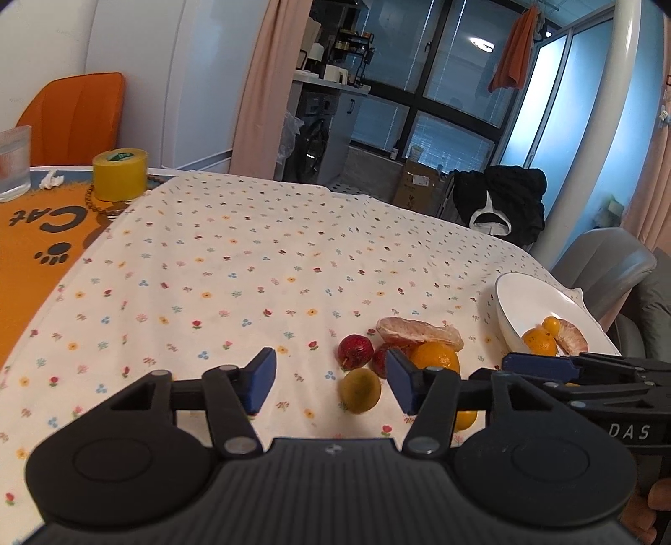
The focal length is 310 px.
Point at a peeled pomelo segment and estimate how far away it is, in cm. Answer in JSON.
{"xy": [394, 330], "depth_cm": 22.4}
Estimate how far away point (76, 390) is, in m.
0.13
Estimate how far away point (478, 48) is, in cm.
189.2
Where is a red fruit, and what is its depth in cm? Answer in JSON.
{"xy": [355, 349], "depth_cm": 21.0}
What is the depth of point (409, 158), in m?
2.54
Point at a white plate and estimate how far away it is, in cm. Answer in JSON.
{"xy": [525, 299], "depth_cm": 33.6}
